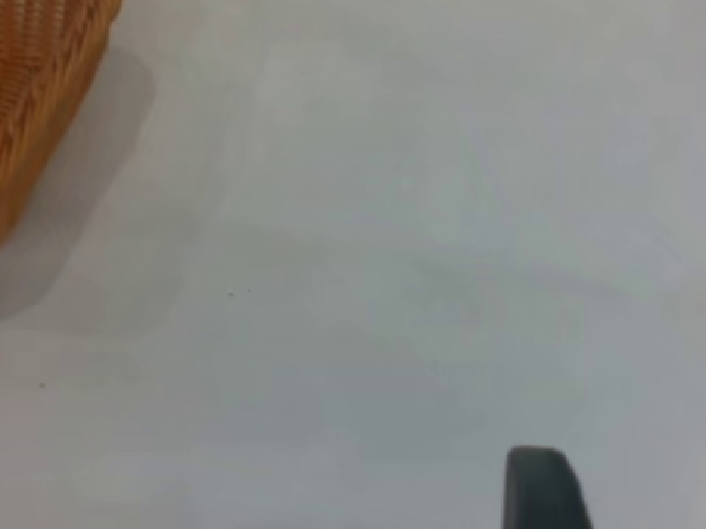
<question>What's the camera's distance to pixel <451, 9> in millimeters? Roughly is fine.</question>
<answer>Approx. 605 millimetres.</answer>
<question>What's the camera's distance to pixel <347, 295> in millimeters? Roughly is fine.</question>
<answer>Approx. 484 millimetres.</answer>
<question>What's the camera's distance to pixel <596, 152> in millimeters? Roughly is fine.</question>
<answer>Approx. 553 millimetres.</answer>
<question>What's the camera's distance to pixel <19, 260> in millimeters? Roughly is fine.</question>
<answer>Approx. 475 millimetres.</answer>
